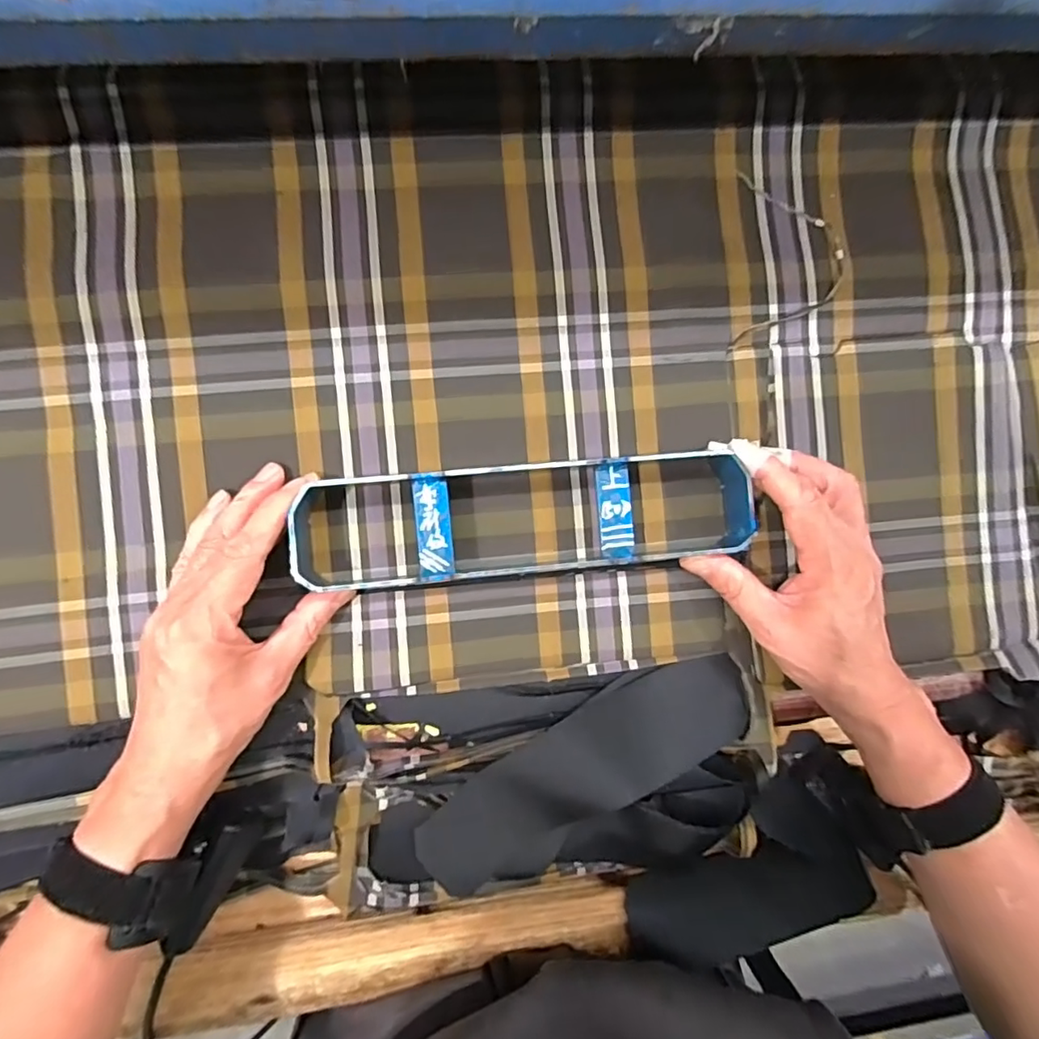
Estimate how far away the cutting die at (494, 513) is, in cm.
32.6
